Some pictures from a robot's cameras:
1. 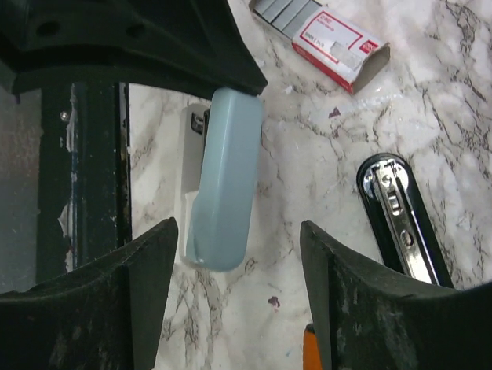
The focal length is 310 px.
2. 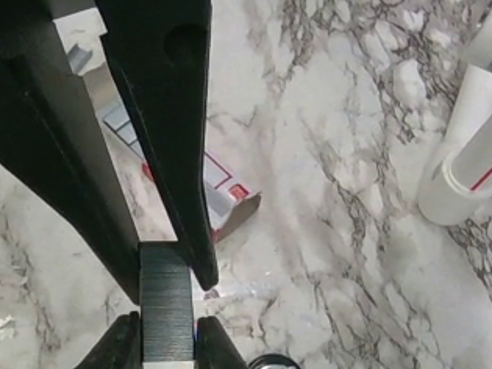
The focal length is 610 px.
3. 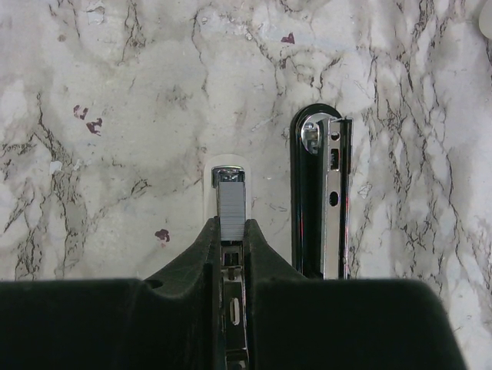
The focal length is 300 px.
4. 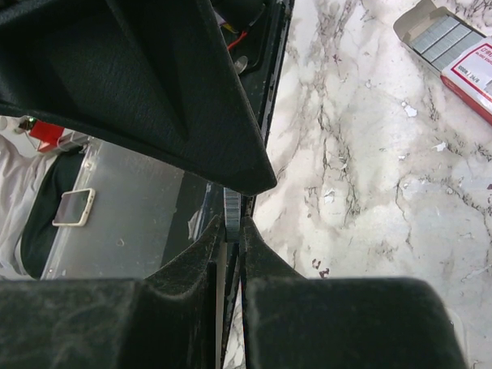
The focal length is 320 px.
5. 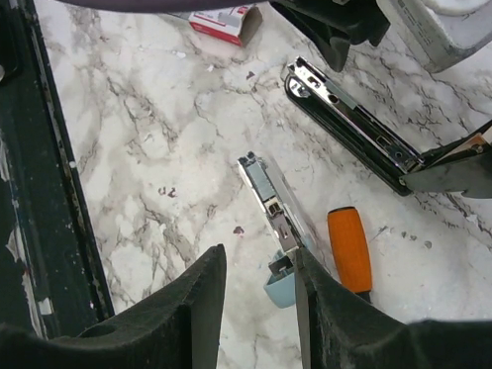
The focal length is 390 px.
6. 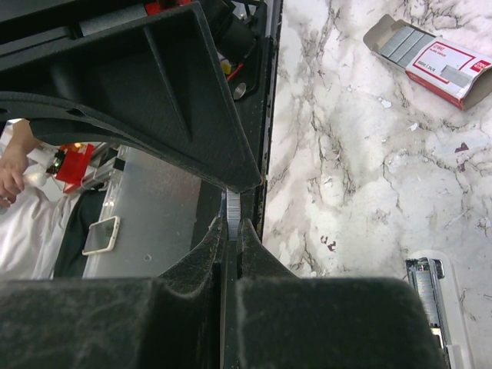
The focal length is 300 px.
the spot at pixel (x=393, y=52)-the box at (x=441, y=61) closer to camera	The box at (x=441, y=61).
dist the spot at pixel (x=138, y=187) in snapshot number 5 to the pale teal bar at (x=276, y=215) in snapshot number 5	16 centimeters.
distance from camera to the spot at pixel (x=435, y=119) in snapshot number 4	24 centimeters.
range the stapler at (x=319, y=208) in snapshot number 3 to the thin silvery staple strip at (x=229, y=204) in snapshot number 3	6 centimeters.
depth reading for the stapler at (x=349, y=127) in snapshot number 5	32 centimeters.
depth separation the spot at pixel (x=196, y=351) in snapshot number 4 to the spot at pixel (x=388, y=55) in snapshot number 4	22 centimeters.
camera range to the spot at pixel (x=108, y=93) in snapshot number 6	13 centimeters.
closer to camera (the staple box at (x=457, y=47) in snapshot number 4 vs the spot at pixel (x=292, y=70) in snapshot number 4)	The staple box at (x=457, y=47) in snapshot number 4.
